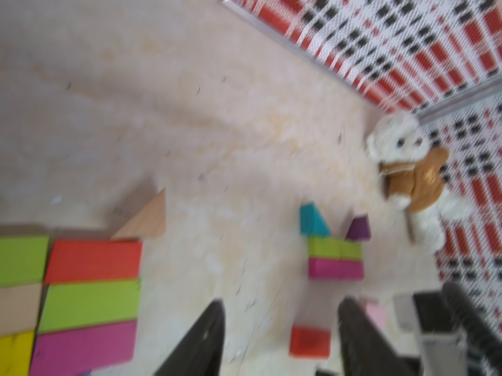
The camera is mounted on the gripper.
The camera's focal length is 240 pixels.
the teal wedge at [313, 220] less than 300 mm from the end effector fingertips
Yes.
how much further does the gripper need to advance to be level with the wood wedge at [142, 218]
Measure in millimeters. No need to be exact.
107 mm.
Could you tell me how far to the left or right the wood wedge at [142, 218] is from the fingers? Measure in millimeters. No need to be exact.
Left 121 mm.
